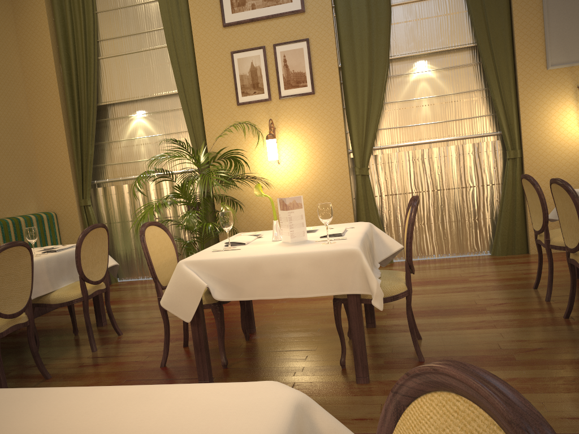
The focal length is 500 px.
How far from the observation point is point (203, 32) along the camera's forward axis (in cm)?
585

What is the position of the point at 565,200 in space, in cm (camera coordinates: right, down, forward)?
(169, -10, 306)

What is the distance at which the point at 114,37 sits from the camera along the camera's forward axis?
20.4ft

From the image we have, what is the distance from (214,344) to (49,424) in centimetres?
273

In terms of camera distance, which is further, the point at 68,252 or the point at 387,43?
the point at 387,43

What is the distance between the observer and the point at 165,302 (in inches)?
111

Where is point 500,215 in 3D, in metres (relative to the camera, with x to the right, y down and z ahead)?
(2.30, -0.02, 5.47)

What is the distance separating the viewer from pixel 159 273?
331 cm

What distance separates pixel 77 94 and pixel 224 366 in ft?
15.0

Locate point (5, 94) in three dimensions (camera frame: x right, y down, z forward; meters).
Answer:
(-3.44, -1.48, 6.08)

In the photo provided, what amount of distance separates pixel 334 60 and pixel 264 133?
44.3 inches

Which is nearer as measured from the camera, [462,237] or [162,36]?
[462,237]

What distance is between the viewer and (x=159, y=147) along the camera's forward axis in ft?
20.9

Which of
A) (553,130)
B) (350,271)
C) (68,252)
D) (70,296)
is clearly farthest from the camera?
(553,130)

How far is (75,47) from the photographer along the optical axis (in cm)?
626

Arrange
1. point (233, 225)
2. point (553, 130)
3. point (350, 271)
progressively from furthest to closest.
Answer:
point (233, 225) → point (553, 130) → point (350, 271)

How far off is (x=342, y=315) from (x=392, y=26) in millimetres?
3356

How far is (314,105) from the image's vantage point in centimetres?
568

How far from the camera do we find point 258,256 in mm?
2709

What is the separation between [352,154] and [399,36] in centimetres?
139

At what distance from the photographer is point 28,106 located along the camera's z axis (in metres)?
6.44

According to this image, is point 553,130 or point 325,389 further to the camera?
point 553,130

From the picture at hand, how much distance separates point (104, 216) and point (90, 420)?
6.02 metres
